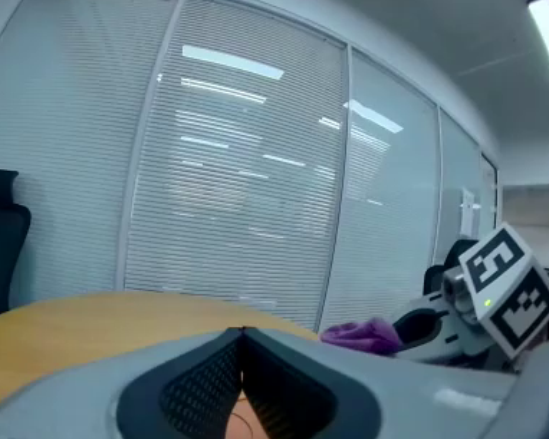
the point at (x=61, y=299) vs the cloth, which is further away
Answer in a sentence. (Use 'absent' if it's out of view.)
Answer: Given the point at (x=61, y=299) and the cloth, the farther one from the lens is the point at (x=61, y=299).
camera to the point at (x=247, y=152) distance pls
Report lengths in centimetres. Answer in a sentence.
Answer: The picture puts the point at (x=247, y=152) at a depth of 105.8 cm.
